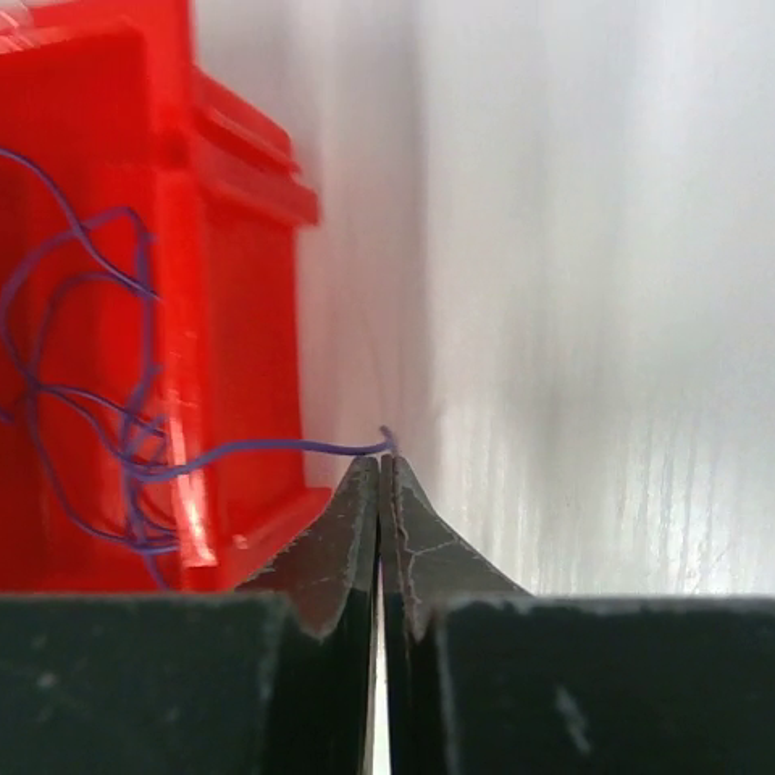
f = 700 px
> How far does the hand need to go straight ahead to be even with the red bin at (68, 81) in inches? Leave out the unit.
3.1
> side-to-side offset of the red bin at (68, 81) from fingertips
[inches]
left: 2.9
